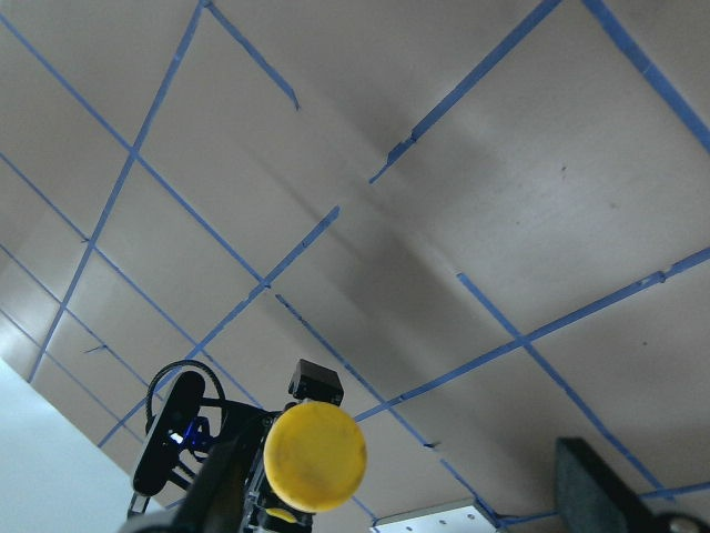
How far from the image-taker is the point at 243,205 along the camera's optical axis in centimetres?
63.8

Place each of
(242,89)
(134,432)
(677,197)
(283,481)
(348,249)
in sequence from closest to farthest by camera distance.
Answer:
(283,481)
(677,197)
(242,89)
(348,249)
(134,432)

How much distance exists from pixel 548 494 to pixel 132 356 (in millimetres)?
755

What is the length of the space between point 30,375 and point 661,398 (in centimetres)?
136.4

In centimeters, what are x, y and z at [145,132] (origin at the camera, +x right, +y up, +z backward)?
(-26.6, 16.8, -64.8)

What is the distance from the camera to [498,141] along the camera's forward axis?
45.6 cm

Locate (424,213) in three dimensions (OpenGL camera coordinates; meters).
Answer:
(0.069, 0.054, -0.529)

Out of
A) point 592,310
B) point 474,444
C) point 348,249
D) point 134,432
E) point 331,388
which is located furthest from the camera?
point 134,432

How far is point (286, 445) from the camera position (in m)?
0.242

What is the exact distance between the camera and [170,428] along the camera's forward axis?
37.2 centimetres

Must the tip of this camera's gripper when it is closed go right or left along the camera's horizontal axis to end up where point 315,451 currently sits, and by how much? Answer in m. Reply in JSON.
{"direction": "left", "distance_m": 0.031}

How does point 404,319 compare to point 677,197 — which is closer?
point 677,197

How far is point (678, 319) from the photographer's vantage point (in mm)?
469

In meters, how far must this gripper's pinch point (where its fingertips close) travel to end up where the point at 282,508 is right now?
0.170

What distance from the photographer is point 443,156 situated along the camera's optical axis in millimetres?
487

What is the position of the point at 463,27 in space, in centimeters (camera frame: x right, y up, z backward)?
(8.6, 19.5, -42.0)

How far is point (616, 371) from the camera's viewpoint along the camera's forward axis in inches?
20.73

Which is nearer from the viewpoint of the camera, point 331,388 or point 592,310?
point 331,388

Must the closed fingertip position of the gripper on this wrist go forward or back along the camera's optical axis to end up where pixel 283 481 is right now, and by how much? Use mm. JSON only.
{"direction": "forward", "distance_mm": 72}

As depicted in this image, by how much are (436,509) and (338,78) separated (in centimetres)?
64.7

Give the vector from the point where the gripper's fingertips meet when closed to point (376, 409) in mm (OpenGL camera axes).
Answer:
(16, -145, -574)

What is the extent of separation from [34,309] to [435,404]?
86.6 centimetres

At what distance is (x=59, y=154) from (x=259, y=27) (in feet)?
1.403

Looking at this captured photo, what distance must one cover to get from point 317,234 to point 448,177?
18.2 cm

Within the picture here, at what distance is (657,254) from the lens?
447mm

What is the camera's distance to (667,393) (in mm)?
515

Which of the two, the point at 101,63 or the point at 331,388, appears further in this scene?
the point at 101,63
